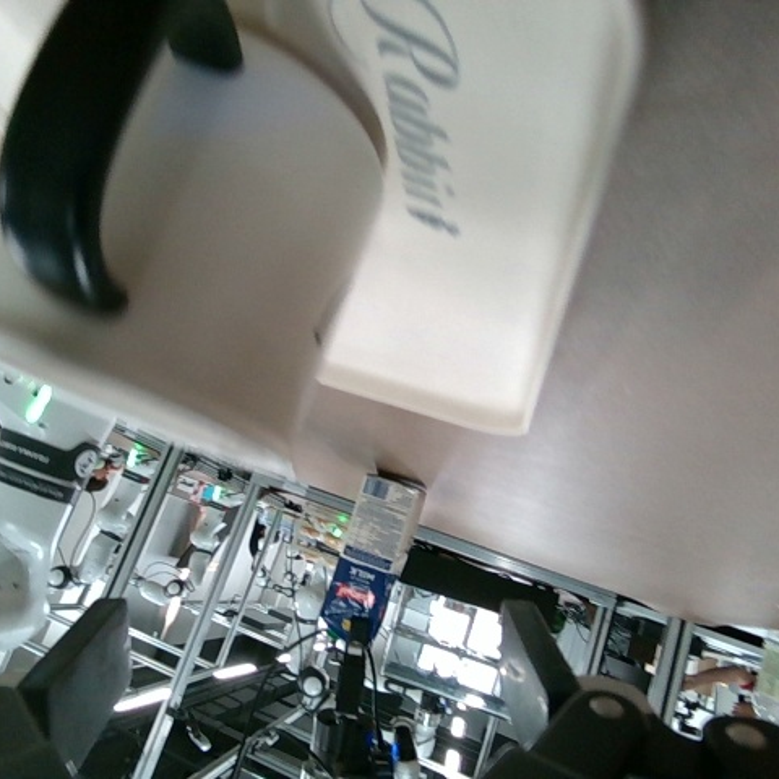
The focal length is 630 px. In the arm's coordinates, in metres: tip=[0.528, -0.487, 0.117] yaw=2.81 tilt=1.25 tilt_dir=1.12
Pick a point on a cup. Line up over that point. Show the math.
Cup: pixel (205, 244)
Where the gripper would land: (450, 228)
Offset right in the image ≈ -0.045 m
Offset up in the image ≈ 0.058 m (as if seen from straight overhead; perspective puts the point's pixel below the landing spot)
Image right, in the arm's axes = (cos(yaw), sin(yaw)) = (cos(2.81), sin(2.81)) = (-0.946, 0.326)
Image up, in the arm's axes = (-sin(yaw), cos(yaw)) = (-0.326, -0.946)
Move = offset right × image right + offset up × image up = -0.045 × (-0.946, 0.326) + 0.058 × (-0.326, -0.946) = (0.024, -0.070) m
New position = tip + move = (0.528, -0.487) + (0.024, -0.070) = (0.552, -0.557) m
Length of the move = √(0.024² + (-0.070)²) = 0.074 m
Lined up before moving (within 0.02 m)? 0.074 ≥ 0.02, so no
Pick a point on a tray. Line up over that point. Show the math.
Tray: pixel (512, 244)
Where the gripper would land: (450, 228)
Offset right in the image ≈ 0.019 m
Offset up in the image ≈ 0.002 m
Image right, in the arm's axes = (cos(yaw), sin(yaw)) = (cos(2.81), sin(2.81)) = (-0.946, 0.326)
Image up, in the arm's axes = (-sin(yaw), cos(yaw)) = (-0.326, -0.946)
Move = offset right × image right + offset up × image up = 0.019 × (-0.946, 0.326) + 0.002 × (-0.326, -0.946) = (-0.019, 0.004) m
New position = tip + move = (0.528, -0.487) + (-0.019, 0.004) = (0.509, -0.483) m
Length of the move = √((-0.019)² + 0.004²) = 0.019 m
Lined up before moving (within 0.02 m)? 0.019 < 0.02, so yes
